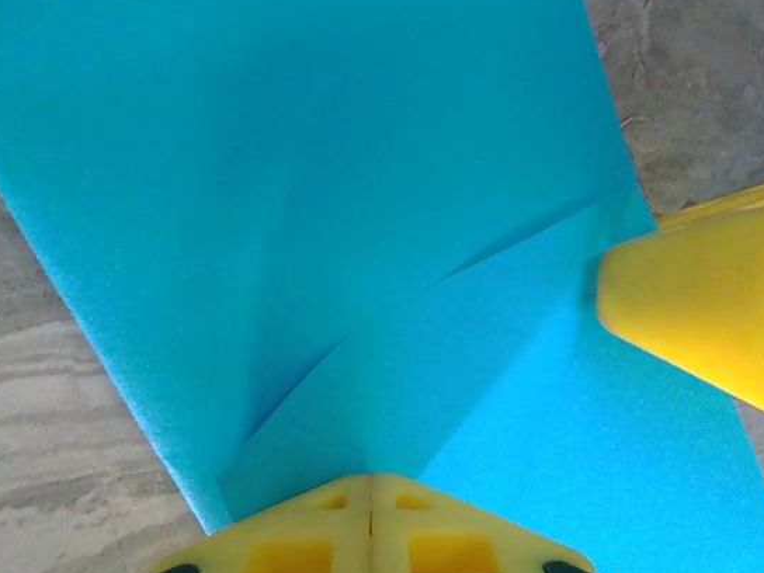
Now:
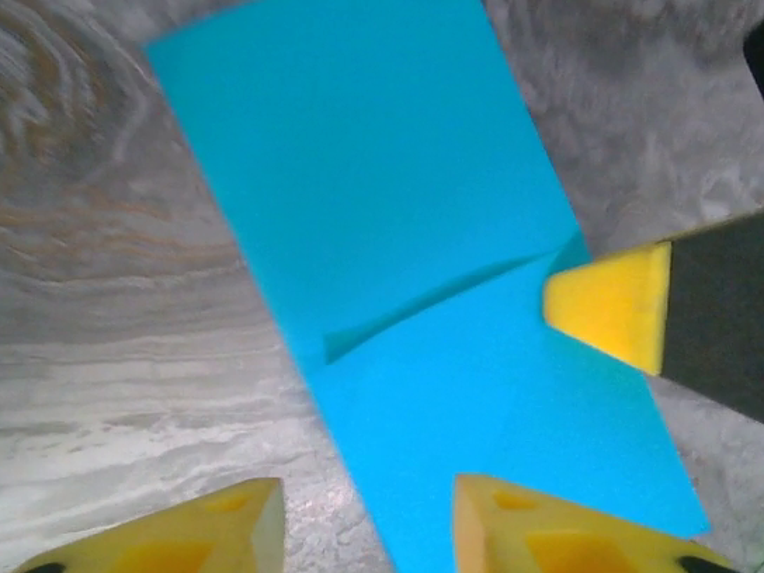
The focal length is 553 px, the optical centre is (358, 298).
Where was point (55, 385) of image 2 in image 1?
out of view
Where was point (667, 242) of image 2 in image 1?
moved
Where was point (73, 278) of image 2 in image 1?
out of view
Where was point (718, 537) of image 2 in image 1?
out of view
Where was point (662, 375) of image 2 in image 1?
moved
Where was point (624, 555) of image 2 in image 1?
on the gripper
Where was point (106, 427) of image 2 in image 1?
out of view
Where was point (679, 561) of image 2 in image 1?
on the gripper
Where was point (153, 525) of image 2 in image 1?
on the gripper
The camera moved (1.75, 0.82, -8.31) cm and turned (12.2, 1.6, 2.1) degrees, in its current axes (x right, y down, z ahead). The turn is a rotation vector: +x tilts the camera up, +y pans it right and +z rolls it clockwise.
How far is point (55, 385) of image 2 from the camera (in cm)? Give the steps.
Match in image 1: out of view, so can't triangulate
Estimated depth: about 13.5 cm
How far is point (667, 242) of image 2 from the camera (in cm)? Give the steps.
Match in image 1: it moved, so can't triangulate
Estimated depth: about 14.0 cm
